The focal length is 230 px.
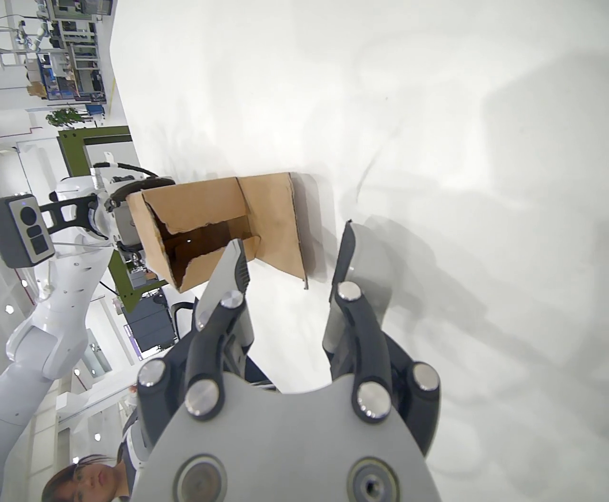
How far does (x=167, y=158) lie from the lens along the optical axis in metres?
0.353

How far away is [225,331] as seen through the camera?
7.3 centimetres

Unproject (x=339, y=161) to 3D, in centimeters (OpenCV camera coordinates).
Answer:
(2.1, -3.8, 11.2)

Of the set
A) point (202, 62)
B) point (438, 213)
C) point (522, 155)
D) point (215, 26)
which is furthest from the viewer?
point (202, 62)

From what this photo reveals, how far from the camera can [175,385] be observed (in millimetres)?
64

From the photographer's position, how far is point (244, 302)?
85mm

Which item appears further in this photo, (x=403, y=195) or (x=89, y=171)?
(x=89, y=171)

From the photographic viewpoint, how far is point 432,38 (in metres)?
0.067

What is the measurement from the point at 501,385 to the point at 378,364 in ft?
0.232

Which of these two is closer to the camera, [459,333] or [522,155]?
[522,155]

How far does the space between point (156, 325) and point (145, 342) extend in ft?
1.278

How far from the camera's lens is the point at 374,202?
105 mm

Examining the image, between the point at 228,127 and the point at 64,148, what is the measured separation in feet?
2.715

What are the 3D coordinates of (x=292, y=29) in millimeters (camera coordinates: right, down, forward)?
(-3, -103, 106)

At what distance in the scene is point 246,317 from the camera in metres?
0.084

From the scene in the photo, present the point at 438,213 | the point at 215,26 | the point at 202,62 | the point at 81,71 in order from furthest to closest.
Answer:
the point at 81,71 → the point at 202,62 → the point at 215,26 → the point at 438,213

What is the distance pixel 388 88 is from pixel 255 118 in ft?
0.322

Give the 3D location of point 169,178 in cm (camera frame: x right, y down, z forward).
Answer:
(-14.0, -6.4, 24.1)

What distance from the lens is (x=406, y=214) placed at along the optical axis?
0.094m

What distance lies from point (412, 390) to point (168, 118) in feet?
1.229

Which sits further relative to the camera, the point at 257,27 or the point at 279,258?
the point at 279,258

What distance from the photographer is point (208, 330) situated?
0.237 ft

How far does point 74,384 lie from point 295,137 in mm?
6651
